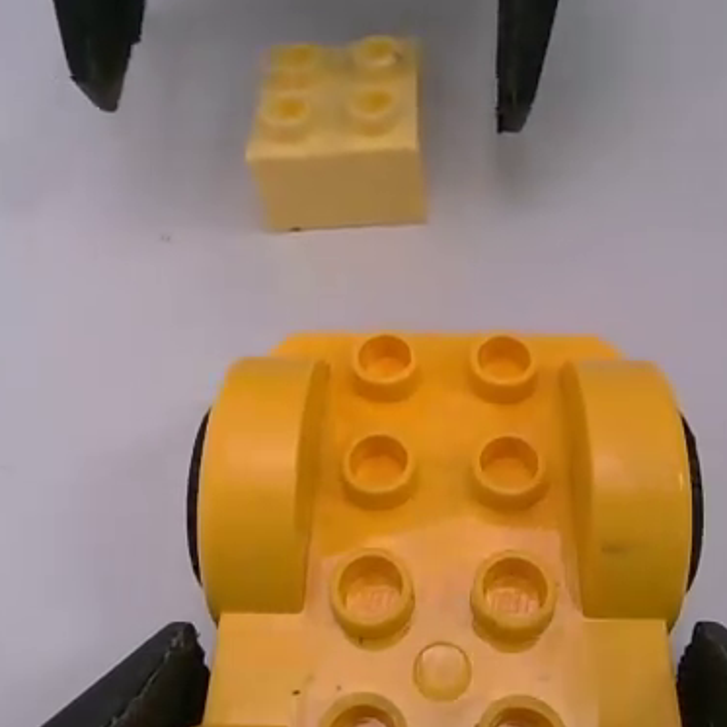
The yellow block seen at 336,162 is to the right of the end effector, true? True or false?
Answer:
False.
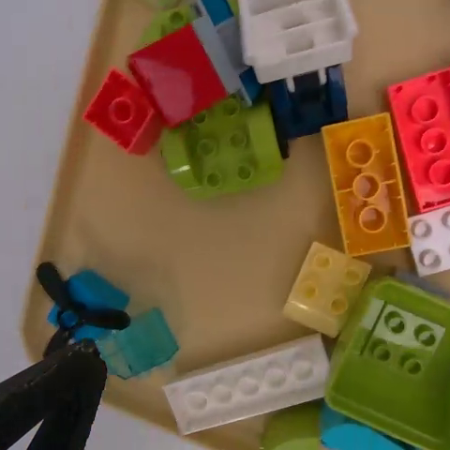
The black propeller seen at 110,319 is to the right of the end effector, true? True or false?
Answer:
False.
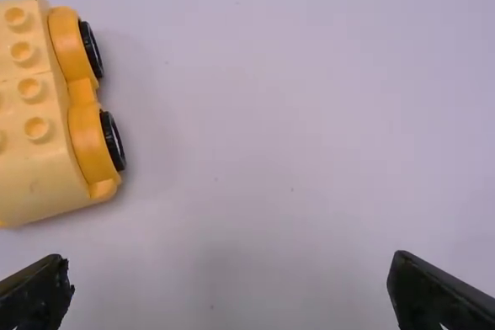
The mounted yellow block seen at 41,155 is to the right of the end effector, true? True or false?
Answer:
False.
